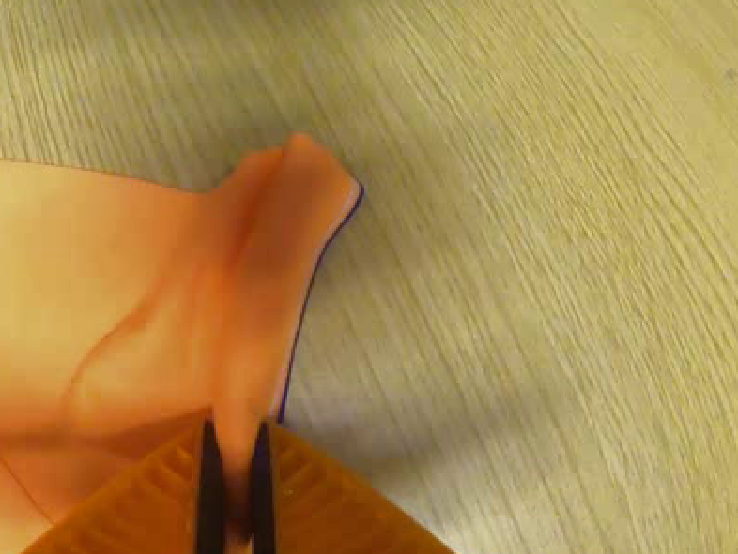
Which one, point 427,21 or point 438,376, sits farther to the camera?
point 427,21

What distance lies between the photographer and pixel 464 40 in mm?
179

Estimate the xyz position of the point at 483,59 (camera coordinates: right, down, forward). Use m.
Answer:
(0.039, -0.076, 0.178)

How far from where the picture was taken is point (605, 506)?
5.86 inches

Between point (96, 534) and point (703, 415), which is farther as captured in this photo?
point (703, 415)

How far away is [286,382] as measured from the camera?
0.462ft

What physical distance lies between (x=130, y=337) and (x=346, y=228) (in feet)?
0.204

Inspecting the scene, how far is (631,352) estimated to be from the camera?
161 mm

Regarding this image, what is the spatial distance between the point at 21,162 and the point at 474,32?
14.8 cm

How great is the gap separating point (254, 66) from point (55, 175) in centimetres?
6.8

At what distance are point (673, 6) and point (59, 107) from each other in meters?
0.239

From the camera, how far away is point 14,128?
14.4cm

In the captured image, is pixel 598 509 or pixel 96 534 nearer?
pixel 96 534

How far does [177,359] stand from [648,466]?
13.5 cm

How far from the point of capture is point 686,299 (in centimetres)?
16.9

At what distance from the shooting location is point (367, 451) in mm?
142

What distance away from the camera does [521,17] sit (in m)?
0.187

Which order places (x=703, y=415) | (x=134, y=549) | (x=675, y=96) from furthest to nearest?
(x=675, y=96) > (x=703, y=415) > (x=134, y=549)

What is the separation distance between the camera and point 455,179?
0.164m

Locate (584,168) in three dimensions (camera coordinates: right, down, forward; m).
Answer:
(0.067, -0.034, 0.174)

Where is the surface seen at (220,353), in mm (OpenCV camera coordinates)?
(-34, 21, 137)

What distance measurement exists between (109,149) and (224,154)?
1.25 inches

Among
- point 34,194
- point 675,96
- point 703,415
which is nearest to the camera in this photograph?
point 34,194
